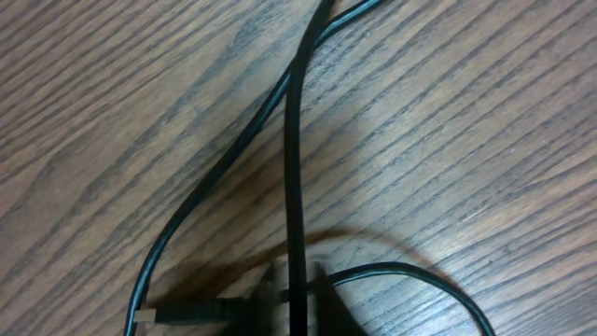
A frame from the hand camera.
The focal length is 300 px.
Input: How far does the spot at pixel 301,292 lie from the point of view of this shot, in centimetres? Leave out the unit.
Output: 8.9
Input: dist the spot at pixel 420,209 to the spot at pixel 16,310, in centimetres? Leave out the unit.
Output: 19.2
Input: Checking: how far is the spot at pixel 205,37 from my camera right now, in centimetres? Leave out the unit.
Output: 12.3
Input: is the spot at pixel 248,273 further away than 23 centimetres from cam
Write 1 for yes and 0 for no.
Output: 0
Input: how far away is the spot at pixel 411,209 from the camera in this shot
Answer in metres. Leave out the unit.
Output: 0.130
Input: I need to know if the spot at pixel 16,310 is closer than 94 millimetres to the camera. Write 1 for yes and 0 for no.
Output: 0
